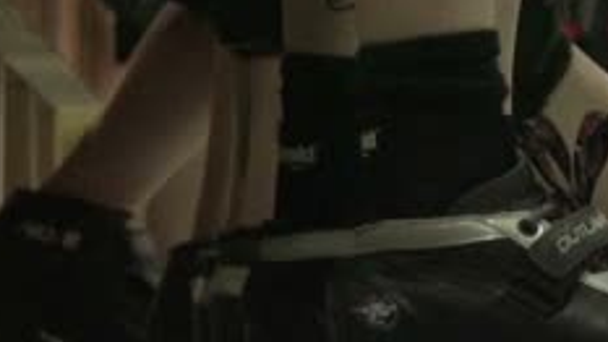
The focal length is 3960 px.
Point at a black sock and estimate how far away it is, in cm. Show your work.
Location: (431, 121)
Opposite edges: (410, 215), (452, 35)
Apparent size = sqrt((452 - 410)^2 + (215 - 35)^2) = 185 px
True size: about 9.3 cm
Depth = focal length * true size / apparent size = 3960 * 9.3 / 185 = 199.1 cm
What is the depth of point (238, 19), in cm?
257.7
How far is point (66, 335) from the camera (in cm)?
279.2
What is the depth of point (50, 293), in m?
2.77
